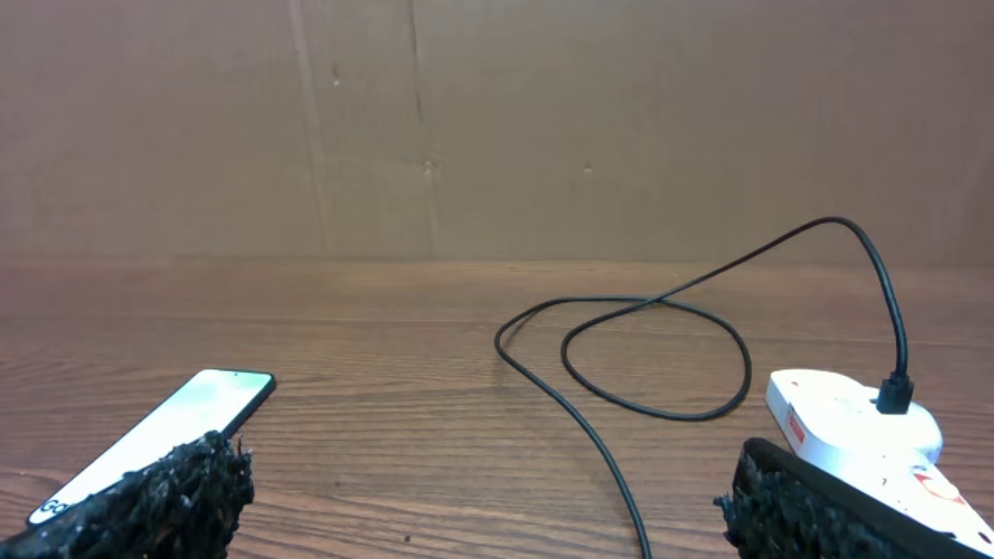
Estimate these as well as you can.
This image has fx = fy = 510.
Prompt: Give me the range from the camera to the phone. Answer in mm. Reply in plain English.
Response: The phone sits about 394 millimetres away.

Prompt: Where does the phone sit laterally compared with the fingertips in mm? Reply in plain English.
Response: Approximately 223 millimetres to the left.

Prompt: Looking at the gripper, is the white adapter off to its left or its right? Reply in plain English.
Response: For the white adapter, it's right.

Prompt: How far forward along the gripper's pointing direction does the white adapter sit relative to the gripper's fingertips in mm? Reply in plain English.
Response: 135 millimetres forward.

